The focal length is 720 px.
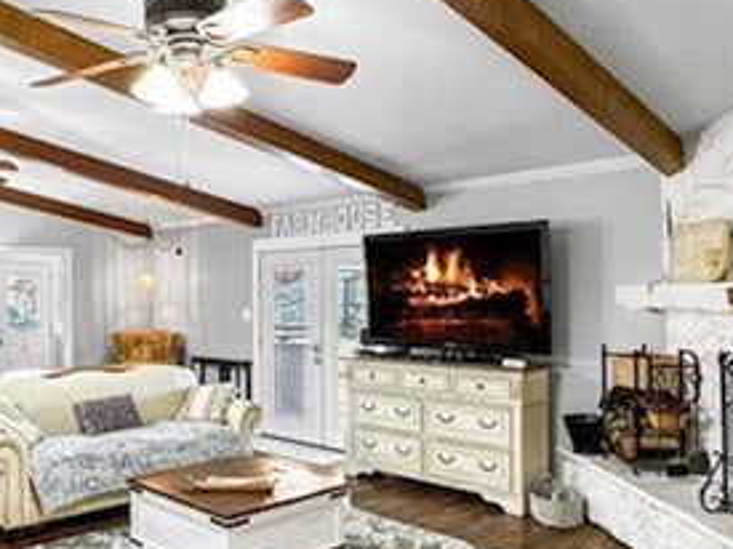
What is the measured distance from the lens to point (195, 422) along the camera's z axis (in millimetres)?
5441

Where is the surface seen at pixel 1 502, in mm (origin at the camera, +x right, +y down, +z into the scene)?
(-2258, 1416, 4092)

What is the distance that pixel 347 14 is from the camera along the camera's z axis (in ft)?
11.5

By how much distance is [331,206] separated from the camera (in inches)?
277

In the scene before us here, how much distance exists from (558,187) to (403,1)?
8.81 ft

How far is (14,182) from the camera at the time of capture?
729cm

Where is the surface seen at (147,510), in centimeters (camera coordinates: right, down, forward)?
(-128, 137, 401)

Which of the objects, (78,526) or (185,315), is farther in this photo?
(185,315)

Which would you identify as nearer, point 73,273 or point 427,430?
point 427,430

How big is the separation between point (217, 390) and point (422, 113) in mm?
2602

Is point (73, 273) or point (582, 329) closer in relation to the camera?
point (582, 329)

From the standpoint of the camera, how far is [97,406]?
508cm

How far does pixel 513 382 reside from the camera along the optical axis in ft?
17.3

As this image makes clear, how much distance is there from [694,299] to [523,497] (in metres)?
1.76

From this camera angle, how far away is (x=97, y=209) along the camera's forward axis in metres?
8.21

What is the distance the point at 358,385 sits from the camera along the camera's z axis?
6.02 metres

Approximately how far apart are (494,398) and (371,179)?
187cm

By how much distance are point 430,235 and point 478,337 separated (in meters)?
0.86

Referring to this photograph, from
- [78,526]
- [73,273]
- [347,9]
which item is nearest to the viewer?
[347,9]

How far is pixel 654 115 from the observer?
4.56 m

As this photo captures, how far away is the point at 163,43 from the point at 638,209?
3.73 meters

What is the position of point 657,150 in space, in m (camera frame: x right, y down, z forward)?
(1.57, -0.70, 4.60)

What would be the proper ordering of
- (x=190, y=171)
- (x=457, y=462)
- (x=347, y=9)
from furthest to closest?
(x=190, y=171) → (x=457, y=462) → (x=347, y=9)
